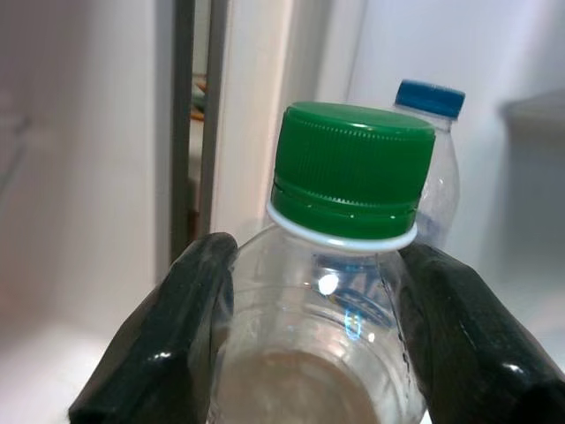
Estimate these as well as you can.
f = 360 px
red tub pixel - Not visible
measured depth of the point at (364,139) - 0.062m
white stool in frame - False
the green-capped bottle near (349,230) depth estimate - 0.070m
